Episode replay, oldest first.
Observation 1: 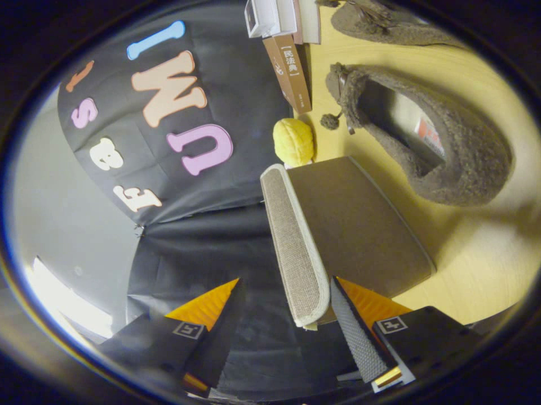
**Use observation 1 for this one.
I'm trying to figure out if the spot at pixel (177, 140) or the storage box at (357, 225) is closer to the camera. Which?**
Going with the storage box at (357, 225).

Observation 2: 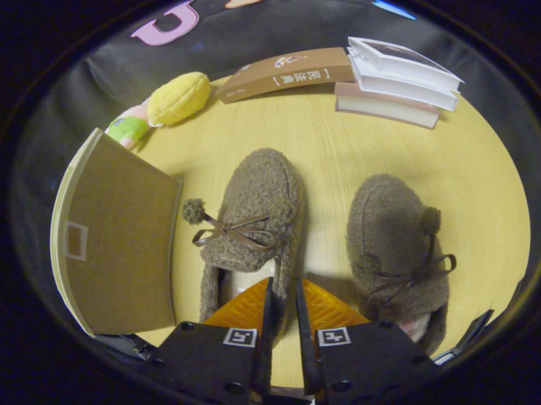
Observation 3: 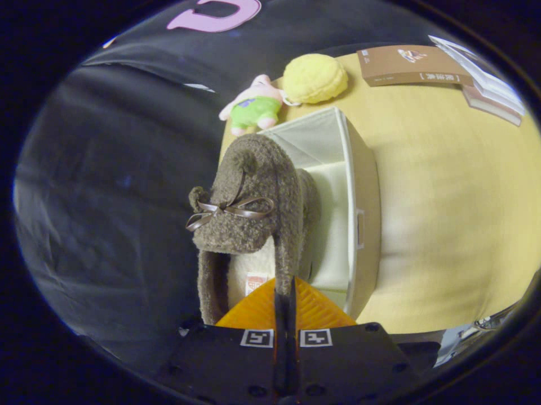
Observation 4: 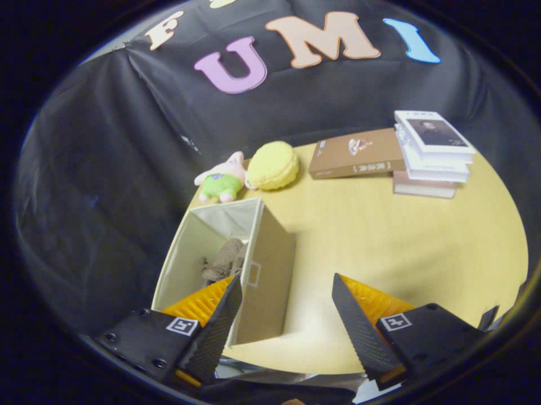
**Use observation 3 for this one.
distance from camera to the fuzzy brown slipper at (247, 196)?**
Roughly 140mm.

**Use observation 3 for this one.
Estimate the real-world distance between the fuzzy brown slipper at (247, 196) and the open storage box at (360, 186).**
Estimated: 105mm.

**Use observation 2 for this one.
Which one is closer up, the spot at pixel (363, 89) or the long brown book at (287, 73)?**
The spot at pixel (363, 89), by the look of it.

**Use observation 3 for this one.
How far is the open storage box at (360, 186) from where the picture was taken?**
Roughly 160mm from the viewpoint.

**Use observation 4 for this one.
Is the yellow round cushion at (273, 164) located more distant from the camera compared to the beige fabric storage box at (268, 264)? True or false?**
true

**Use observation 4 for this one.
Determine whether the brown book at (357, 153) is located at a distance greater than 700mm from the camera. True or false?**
false

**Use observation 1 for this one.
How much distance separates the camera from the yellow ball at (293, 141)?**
About 481mm from the camera.

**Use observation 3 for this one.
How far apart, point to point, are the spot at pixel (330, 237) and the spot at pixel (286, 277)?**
Roughly 214mm.

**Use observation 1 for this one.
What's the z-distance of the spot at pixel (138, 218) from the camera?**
1381mm from the camera.

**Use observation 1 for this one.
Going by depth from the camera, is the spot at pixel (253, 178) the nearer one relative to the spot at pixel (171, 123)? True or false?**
false

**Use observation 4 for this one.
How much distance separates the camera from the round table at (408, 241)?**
About 294mm.

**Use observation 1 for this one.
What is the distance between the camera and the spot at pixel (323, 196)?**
About 246mm.

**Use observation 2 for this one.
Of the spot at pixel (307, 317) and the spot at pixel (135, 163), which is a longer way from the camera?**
The spot at pixel (135, 163) lies farther out.

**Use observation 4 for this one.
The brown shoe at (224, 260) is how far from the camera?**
Maybe 389mm.

